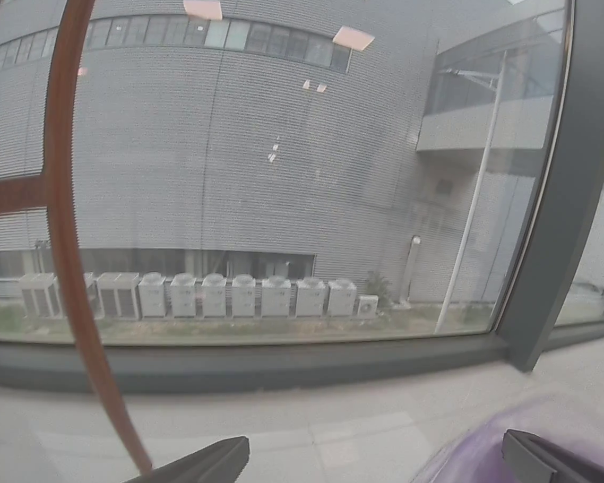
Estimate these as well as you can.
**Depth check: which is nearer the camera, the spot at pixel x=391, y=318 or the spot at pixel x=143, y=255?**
spot at pixel x=143, y=255

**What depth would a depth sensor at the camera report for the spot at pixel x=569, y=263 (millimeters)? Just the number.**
483

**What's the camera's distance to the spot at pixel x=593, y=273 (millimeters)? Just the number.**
757

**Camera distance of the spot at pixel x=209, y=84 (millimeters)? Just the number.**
473

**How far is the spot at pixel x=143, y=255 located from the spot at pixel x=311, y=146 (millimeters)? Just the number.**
374

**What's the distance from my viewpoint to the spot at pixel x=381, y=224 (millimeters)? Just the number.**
577

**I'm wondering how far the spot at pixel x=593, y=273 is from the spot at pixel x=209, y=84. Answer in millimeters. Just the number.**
1469

